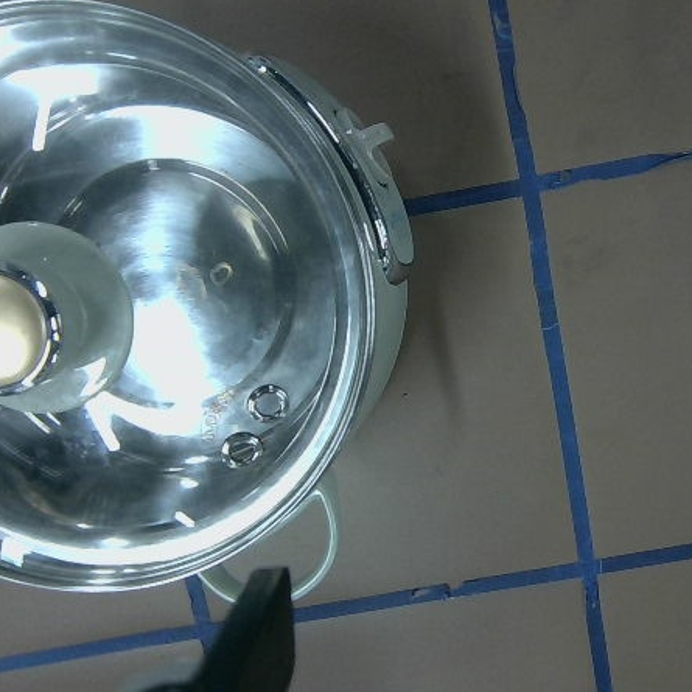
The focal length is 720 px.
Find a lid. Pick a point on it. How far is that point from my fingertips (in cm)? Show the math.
Where the fingertips would meet: at (505, 579), depth ≈ 16.0 cm
Lid: at (109, 125), depth ≈ 33.6 cm
Ahead = object depth - fingertip depth = 33.6 - 16.0 = 17.6 cm
Right of the fingertips ≈ -17.1 cm
Down from the fingertips ≈ -14.8 cm
Distance = sqrt(ahead^2 + right^2 + down^2) = sqrt(17.6^2 + (-17.1)^2 + (-14.8)^2) = 28.7 cm
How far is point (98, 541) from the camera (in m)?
0.322
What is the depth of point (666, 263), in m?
0.420
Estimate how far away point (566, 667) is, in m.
0.455
